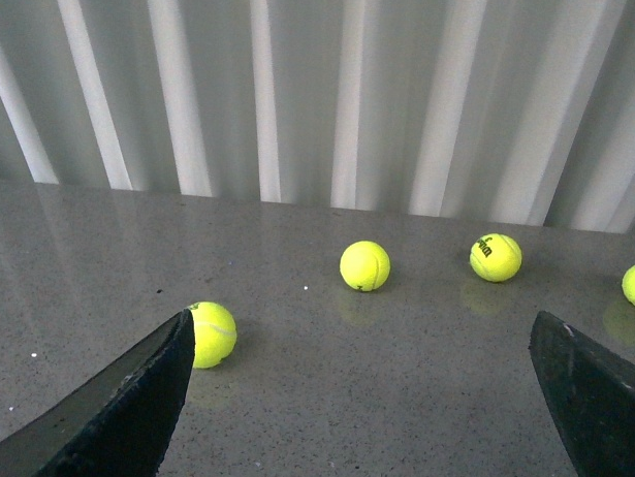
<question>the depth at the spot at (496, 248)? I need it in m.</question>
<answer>Looking through the camera, the spot at (496, 248) is about 0.572 m away.</answer>
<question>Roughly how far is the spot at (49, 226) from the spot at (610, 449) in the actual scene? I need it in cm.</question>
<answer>Measured point to point, the spot at (49, 226) and the spot at (610, 449) are 77.1 cm apart.</answer>
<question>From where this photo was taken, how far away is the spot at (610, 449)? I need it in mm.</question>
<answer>The distance from the camera to the spot at (610, 449) is 75 mm.</answer>
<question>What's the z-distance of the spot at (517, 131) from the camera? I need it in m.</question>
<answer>From the viewpoint of this photo, the spot at (517, 131) is 0.668 m away.</answer>
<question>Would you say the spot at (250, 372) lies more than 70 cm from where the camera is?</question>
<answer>no</answer>
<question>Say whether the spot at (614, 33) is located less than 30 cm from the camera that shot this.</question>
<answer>no</answer>
